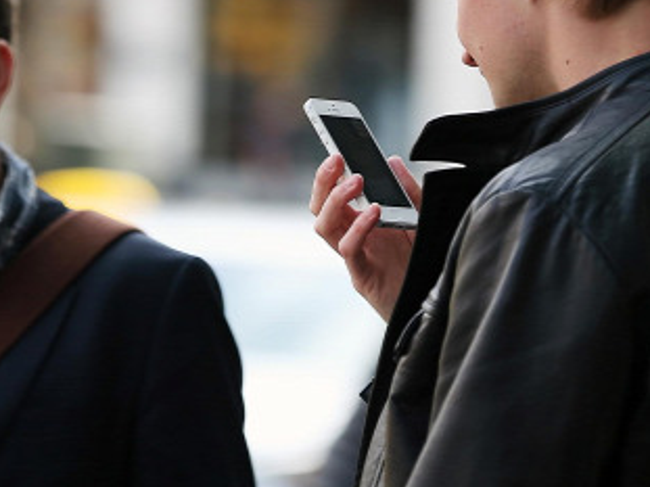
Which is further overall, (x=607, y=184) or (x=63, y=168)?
(x=63, y=168)

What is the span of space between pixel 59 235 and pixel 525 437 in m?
2.34

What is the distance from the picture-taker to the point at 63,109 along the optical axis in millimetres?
50811

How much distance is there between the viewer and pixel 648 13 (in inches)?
160

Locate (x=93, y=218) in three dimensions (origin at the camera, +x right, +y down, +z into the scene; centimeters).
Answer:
(-36, -4, 601)

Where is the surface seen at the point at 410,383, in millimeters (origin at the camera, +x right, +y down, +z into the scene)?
(87, 142, 3966)

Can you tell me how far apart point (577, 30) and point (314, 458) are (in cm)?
976

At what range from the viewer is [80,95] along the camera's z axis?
168 feet

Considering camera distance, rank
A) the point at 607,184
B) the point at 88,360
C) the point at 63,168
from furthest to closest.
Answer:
the point at 63,168, the point at 88,360, the point at 607,184

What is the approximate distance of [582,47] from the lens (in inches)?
161

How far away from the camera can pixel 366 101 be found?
50.1 m

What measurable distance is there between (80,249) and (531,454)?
7.48 feet

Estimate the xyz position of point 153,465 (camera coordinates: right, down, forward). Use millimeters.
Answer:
(-242, 313, 5539)

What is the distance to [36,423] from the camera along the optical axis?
5512 millimetres

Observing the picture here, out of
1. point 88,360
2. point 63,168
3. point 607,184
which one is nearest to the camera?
point 607,184

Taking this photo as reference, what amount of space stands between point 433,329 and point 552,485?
356 millimetres

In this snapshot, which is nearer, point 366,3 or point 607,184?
point 607,184

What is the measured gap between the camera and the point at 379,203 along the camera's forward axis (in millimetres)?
4745

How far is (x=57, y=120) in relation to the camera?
50.0 m

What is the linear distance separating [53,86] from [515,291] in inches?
1874

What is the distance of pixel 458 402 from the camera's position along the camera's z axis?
3709 millimetres

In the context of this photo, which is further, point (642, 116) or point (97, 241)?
point (97, 241)

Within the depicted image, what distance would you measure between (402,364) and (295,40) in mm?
47467
